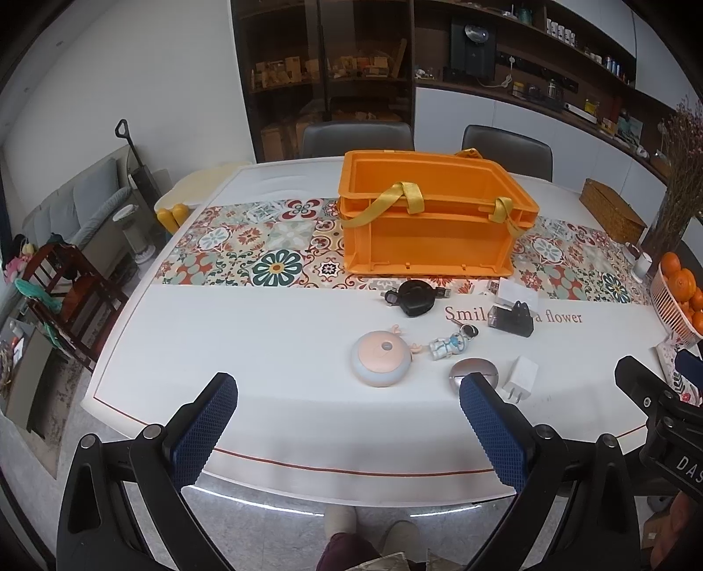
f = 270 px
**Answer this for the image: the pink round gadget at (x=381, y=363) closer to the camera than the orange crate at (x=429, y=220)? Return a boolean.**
true

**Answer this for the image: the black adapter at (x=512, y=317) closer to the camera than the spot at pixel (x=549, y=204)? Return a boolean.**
true

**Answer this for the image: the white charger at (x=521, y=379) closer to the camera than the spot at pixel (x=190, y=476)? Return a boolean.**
false

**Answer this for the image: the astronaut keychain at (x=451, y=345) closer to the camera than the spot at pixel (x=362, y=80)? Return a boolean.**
true

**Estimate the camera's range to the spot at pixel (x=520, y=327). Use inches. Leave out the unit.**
12.9

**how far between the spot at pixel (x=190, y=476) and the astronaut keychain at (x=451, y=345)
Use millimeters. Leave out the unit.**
311

